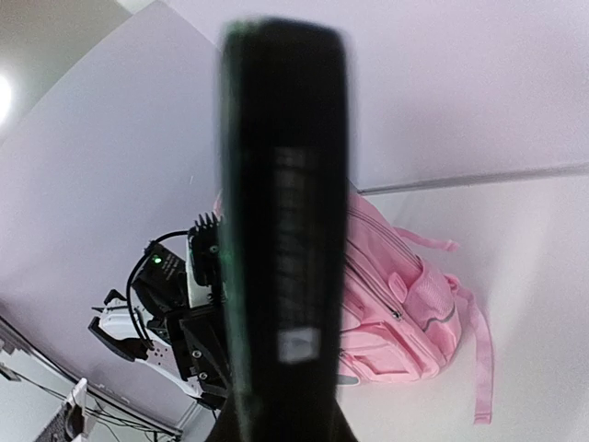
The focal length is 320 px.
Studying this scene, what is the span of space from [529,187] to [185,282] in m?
0.661

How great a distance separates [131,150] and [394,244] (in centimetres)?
74.1

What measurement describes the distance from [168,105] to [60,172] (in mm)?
369

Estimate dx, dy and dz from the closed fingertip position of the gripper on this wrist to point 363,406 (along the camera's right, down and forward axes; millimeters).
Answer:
(17, -4, -24)

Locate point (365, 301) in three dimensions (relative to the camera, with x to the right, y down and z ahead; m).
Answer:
(0.096, 0.099, 0.376)

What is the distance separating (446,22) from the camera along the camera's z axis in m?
0.444

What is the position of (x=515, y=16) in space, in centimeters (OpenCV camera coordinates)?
(37.0, -33.4, 34.6)

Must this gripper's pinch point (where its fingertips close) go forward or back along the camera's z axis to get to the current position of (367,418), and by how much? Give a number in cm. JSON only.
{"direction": "back", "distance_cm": 2.9}

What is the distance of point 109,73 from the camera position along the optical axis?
754 millimetres

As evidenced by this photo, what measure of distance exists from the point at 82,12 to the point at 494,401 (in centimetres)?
155.2

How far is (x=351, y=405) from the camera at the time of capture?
0.246 feet

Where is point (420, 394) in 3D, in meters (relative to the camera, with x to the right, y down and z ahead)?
(0.223, 0.291, 0.448)

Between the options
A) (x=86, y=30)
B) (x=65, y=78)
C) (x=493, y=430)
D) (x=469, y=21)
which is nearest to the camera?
(x=493, y=430)

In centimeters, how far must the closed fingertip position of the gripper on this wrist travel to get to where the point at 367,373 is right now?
47.2

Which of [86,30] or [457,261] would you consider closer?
[457,261]

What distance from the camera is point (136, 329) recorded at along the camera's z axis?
415 mm

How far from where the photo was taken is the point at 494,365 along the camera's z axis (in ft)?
1.254

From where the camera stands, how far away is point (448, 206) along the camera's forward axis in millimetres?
700

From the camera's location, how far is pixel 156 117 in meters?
0.831

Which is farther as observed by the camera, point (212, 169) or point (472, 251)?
point (212, 169)

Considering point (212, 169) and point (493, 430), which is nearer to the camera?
point (493, 430)

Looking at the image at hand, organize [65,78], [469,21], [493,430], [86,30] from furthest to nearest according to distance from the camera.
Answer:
[86,30] > [65,78] > [469,21] > [493,430]

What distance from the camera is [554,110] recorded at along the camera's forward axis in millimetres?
423

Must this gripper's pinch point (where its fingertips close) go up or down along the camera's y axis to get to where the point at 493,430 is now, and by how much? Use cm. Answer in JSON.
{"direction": "down", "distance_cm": 24.2}

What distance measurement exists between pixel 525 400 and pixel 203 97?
41.01 inches

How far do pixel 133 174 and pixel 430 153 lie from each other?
799 mm

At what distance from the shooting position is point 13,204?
64.0 centimetres
